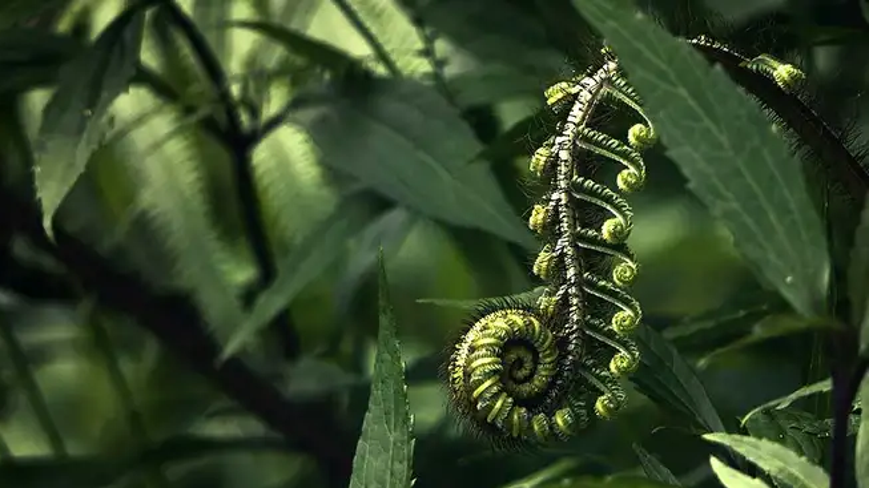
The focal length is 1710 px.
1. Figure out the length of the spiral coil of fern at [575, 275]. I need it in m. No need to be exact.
The span of the spiral coil of fern at [575, 275] along its longest direction is 0.14 m.
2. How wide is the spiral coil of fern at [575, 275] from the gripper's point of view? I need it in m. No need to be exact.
The width of the spiral coil of fern at [575, 275] is 0.05 m.
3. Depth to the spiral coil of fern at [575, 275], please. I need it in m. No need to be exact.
Measured from the camera, the spiral coil of fern at [575, 275] is 0.59 m away.
